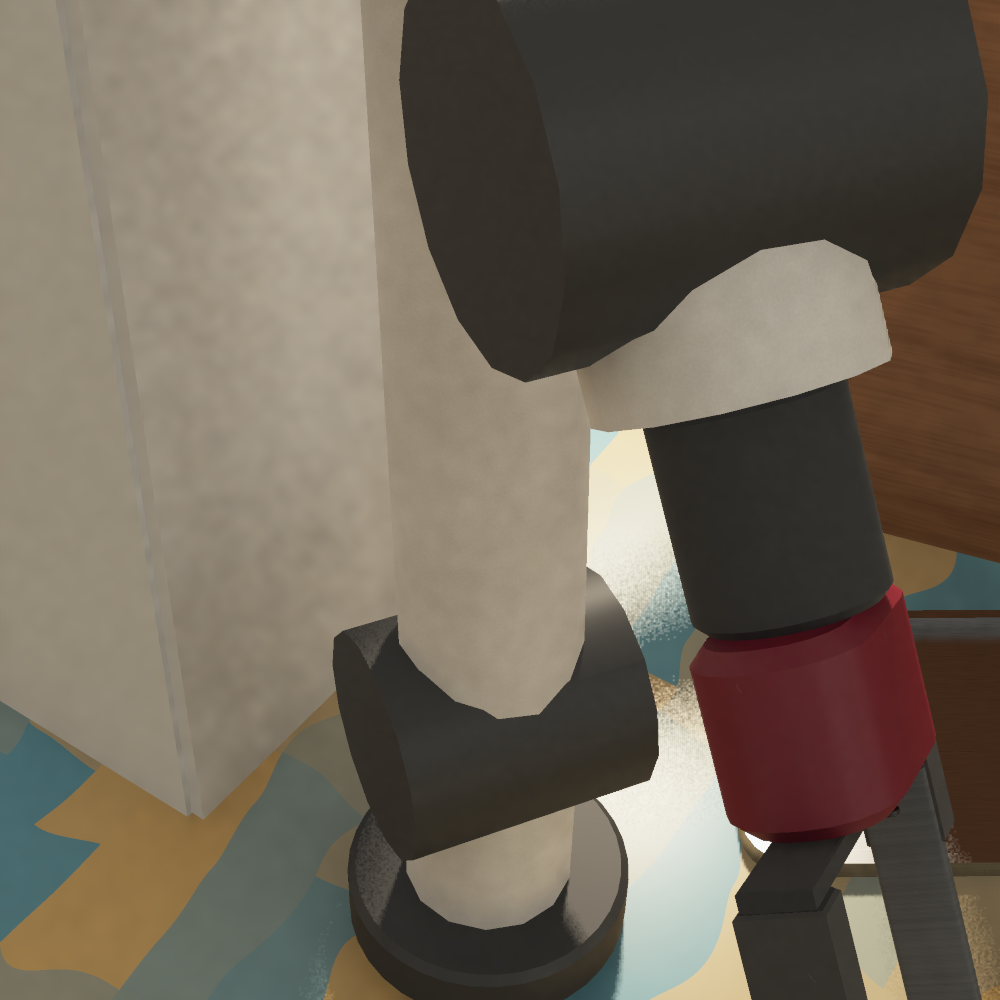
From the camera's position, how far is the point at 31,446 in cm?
81.0

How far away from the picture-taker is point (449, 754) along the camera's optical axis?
73.7cm

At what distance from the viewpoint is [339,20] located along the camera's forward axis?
0.753m

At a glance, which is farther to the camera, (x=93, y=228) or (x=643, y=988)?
(x=643, y=988)

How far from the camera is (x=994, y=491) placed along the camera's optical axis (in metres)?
1.057

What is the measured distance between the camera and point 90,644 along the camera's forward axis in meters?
0.887

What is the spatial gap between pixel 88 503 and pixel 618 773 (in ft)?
0.891

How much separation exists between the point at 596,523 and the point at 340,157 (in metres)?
0.382

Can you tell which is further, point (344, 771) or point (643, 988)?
point (344, 771)

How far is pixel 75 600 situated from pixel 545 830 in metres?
0.260

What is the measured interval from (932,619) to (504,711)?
390mm

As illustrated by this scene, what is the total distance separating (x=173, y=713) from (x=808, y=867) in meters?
0.504

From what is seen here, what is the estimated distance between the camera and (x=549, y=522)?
0.688m

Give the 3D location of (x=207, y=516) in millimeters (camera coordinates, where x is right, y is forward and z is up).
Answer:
(-137, 820, -8)

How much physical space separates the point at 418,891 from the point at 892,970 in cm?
23.9

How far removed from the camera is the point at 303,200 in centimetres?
78.4

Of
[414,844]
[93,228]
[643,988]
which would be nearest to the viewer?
[93,228]

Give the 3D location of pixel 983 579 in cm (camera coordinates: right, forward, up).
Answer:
(29.7, 107.9, -4.9)

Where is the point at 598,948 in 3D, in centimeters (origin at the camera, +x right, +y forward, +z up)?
(4.7, 84.6, -21.6)

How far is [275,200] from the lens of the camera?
0.766 m

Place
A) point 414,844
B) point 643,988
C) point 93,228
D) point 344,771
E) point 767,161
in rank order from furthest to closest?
point 344,771 → point 643,988 → point 414,844 → point 93,228 → point 767,161

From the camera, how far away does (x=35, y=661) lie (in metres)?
0.935
